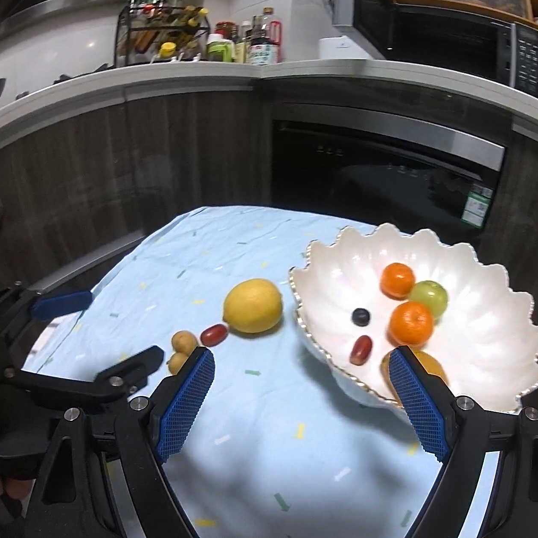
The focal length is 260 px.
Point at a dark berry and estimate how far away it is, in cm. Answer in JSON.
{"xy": [360, 317], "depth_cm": 27.4}
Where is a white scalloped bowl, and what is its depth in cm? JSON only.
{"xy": [489, 324], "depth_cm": 25.7}
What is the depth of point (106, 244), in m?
0.482
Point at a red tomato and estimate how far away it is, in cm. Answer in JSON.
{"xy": [360, 350], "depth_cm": 23.2}
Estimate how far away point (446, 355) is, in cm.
24.3
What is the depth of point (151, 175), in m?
0.504
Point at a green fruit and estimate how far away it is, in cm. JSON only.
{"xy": [429, 298], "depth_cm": 25.9}
